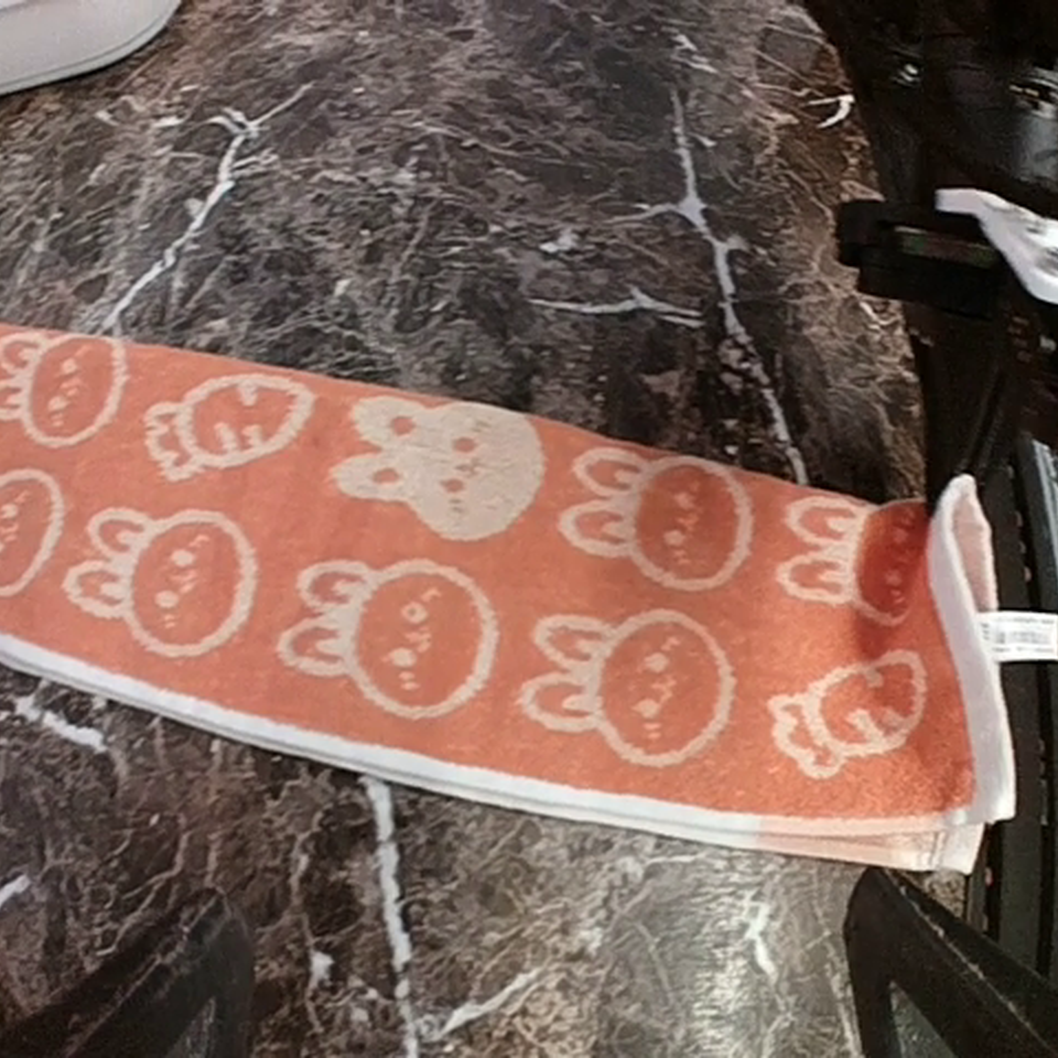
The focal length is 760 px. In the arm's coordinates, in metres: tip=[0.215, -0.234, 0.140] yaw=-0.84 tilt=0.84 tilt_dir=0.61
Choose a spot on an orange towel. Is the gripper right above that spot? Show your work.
Orange towel: at (468, 600)
Spot straight below the gripper: (493, 885)
Error right in the image ≈ -0.009 m
Error up in the image ≈ 0.087 m
Image right, in the arm's axes = (cos(yaw), sin(yaw)) = (cos(-0.84), sin(-0.84)) = (0.667, -0.745)
Image up, in the arm's axes = (-sin(yaw), cos(yaw)) = (0.745, 0.667)
Move = error right · image right + error up · image up = -0.009 · (0.667, -0.745) + 0.087 · (0.745, 0.667) = (0.059, 0.065) m
New position = tip + move = (0.215, -0.234) + (0.059, 0.065) = (0.274, -0.169) m
Distance to move = √(0.059² + 0.065²) = 0.088 m
Lined up (within 0.02 m)? 0.088 ≥ 0.02, so no
